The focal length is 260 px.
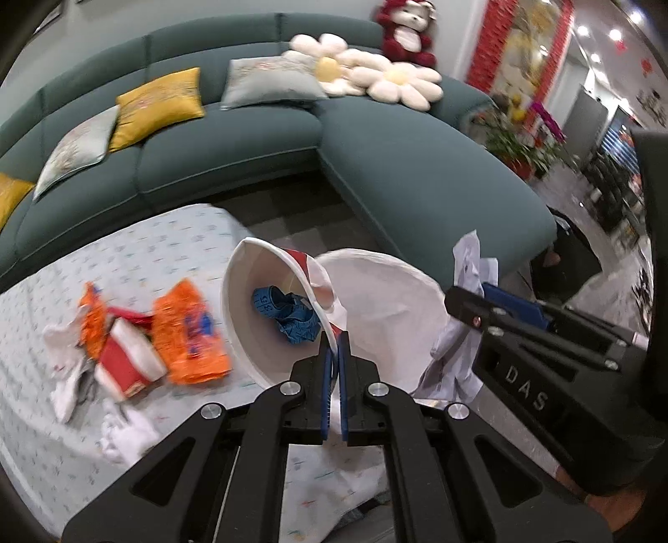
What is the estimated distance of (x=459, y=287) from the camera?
0.461 ft

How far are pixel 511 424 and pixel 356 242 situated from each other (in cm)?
95.3

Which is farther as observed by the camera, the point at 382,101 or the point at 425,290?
the point at 382,101

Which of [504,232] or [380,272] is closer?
[380,272]

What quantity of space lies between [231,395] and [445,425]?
0.883 feet

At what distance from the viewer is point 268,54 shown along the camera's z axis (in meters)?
0.965

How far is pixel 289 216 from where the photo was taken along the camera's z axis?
1.089m

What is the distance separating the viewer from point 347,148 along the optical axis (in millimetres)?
774

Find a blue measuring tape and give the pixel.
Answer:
[288, 314]

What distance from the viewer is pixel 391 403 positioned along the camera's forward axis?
7.2 cm

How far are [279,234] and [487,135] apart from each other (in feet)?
5.283

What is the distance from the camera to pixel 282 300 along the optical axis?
15.3 centimetres

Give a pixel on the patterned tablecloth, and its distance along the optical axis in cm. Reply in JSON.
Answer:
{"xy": [146, 255], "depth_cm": 36.1}

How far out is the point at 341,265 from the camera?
384 millimetres

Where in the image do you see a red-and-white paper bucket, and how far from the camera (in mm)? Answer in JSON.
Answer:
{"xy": [265, 322], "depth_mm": 158}

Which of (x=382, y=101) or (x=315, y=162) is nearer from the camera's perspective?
(x=315, y=162)

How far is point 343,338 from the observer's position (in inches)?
4.52

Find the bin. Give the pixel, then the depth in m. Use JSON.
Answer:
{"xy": [384, 300], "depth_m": 0.442}

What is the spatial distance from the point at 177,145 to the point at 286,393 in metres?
0.936

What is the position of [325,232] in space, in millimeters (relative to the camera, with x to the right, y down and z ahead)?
(-39, -160, 1057)

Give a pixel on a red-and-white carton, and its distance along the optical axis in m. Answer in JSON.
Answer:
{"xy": [124, 362], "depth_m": 0.216}

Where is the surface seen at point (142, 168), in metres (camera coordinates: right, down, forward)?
(-0.653, -0.349, 0.640)
